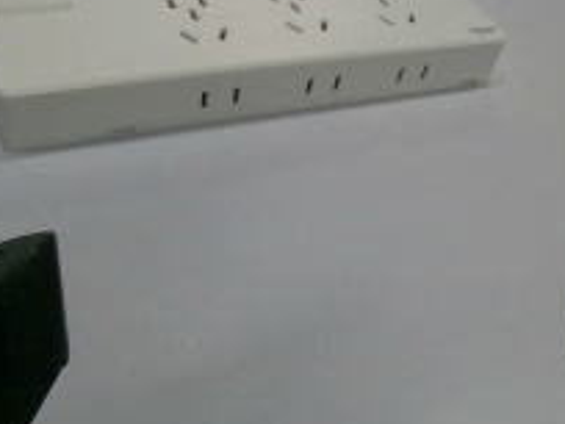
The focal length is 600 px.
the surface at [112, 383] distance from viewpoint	15.7 cm
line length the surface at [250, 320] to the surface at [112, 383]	4.4 cm
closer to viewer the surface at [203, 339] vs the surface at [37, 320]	The surface at [37, 320]
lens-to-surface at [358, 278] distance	19.7 cm
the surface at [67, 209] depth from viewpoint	19.2 cm
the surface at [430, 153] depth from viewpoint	24.6 cm
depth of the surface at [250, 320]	17.9 cm
